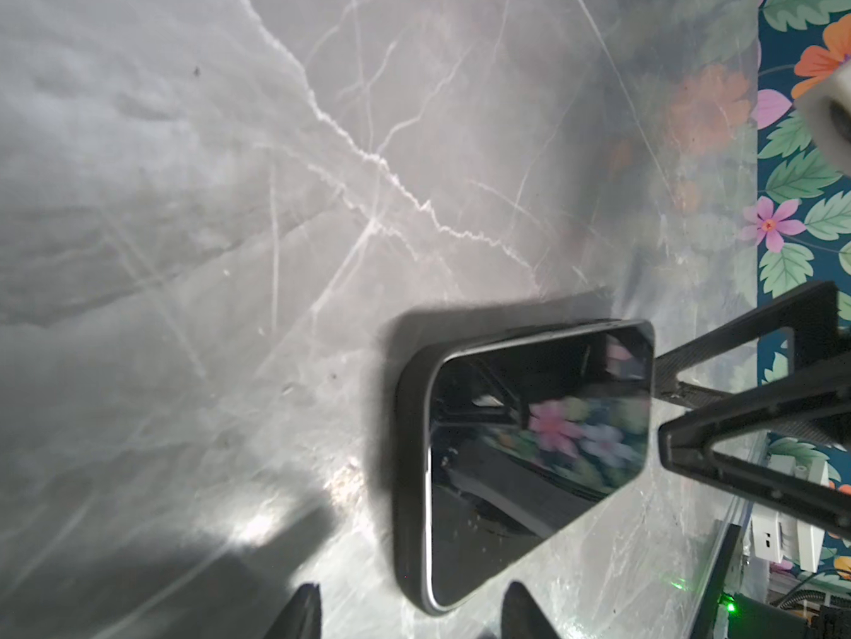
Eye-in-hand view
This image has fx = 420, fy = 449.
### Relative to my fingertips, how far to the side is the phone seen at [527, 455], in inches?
Right by 1.5 inches.

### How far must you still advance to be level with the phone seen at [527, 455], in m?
~0.051 metres.

